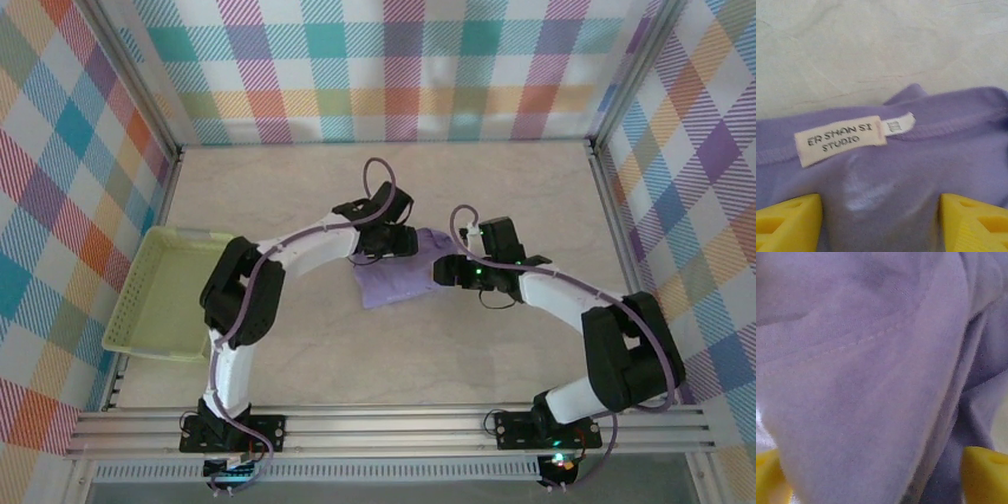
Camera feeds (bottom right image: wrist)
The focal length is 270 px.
The gap from the gripper tips to the shirt near column 862, row 366 is around thirty-seven millimetres.
